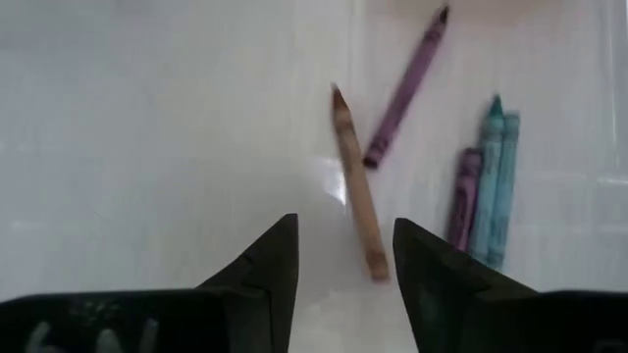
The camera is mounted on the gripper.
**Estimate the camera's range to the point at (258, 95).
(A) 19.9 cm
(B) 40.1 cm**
(A) 19.9 cm

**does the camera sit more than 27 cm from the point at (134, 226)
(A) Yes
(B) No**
(B) No

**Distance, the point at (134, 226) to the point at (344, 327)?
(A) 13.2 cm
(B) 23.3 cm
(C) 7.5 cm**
(A) 13.2 cm

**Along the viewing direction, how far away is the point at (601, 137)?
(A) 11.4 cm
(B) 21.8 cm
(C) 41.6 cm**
(B) 21.8 cm

